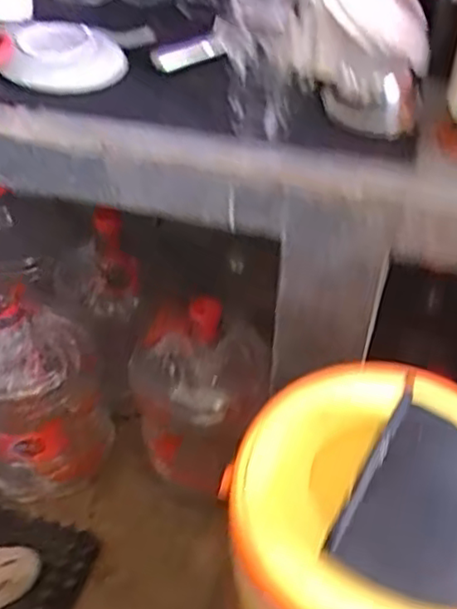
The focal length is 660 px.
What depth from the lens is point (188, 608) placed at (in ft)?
4.145

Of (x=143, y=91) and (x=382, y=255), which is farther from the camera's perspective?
(x=143, y=91)

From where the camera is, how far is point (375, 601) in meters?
0.550

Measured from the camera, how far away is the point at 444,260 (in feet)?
2.545

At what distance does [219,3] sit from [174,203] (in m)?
0.363

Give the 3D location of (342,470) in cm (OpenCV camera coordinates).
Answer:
(11.6, 16.7, 64.5)

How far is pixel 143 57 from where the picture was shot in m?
0.924

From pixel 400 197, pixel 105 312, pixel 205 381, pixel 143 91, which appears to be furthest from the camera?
pixel 105 312

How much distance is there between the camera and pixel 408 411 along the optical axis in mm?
669

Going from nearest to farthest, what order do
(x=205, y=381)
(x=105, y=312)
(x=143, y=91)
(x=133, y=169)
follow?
(x=133, y=169) → (x=143, y=91) → (x=205, y=381) → (x=105, y=312)

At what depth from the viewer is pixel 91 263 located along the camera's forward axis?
1445 millimetres

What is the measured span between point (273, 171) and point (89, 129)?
0.220m

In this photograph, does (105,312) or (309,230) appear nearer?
(309,230)

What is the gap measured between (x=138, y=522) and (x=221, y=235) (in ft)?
2.138

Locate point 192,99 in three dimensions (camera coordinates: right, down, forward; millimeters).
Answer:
(-42, -257, 866)

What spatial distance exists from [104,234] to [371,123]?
0.735m

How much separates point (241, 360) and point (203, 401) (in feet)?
0.355

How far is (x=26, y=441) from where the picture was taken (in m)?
1.392

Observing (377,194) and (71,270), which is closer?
(377,194)

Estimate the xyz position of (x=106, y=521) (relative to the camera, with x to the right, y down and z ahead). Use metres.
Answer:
(-0.267, 0.481, 1.458)

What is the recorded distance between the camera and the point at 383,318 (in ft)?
4.136

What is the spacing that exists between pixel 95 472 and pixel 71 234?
1.775ft

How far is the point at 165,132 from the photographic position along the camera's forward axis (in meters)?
0.810
